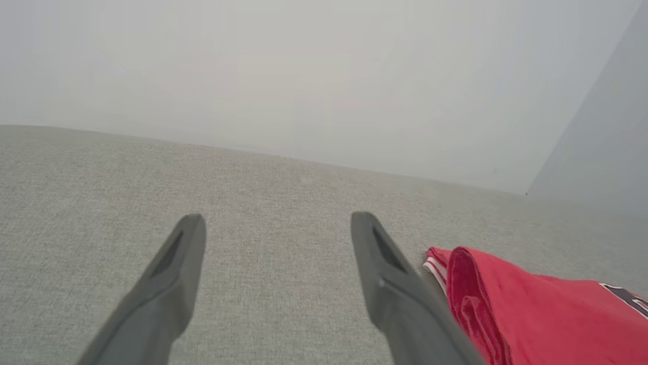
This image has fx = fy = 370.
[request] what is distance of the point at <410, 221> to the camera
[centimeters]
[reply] about 36.8 cm
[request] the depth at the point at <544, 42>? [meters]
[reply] about 0.663 m
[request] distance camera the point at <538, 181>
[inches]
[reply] about 32.2 in
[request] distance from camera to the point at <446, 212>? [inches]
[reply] about 15.8 in
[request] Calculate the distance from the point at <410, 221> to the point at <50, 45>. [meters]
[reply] about 0.562 m
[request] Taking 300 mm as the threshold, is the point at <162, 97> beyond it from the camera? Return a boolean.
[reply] true
